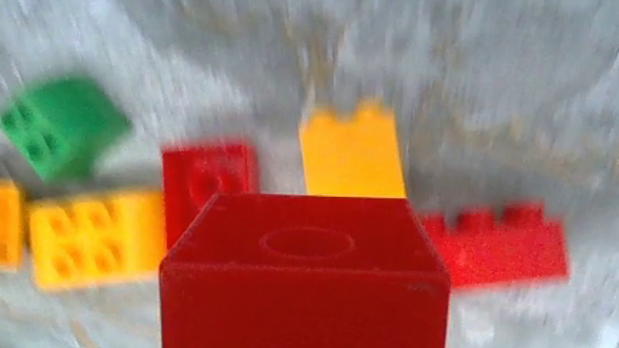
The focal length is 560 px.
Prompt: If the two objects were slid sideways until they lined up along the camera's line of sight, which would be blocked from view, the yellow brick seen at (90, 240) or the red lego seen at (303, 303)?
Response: The yellow brick.

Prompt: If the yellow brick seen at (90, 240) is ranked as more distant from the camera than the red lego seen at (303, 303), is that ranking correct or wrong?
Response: Correct.

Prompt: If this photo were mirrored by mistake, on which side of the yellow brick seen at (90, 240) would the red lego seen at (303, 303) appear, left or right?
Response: Left.

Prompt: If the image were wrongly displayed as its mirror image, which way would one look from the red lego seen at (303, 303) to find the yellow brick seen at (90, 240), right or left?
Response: Right.

